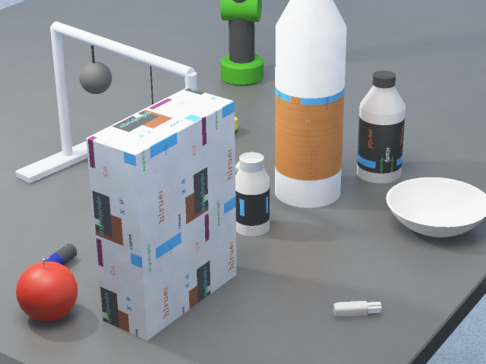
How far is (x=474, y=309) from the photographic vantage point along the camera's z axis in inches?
112.04

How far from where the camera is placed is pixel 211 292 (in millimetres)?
1221

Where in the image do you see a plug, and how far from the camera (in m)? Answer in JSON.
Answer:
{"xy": [356, 309], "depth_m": 1.174}

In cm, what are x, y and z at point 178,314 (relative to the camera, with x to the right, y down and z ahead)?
(-7.0, 14.5, 117.8)

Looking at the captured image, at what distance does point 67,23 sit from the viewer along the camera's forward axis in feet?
6.717

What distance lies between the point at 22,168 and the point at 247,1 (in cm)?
47.0

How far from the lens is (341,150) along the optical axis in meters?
1.394

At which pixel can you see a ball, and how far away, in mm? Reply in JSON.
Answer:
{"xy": [95, 77], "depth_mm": 1391}

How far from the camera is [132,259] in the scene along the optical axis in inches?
43.48

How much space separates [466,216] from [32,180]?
0.582 m

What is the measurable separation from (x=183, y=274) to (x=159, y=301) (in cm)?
4.3

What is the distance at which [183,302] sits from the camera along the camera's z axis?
1179 mm

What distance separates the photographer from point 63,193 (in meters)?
1.439

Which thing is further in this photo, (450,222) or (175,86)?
(175,86)

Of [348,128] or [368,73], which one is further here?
[368,73]

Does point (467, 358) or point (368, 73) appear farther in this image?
point (467, 358)

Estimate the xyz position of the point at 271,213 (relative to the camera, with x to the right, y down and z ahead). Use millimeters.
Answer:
(37, 41, 1386)

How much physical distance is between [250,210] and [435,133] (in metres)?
0.406

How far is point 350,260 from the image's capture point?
1.283 metres
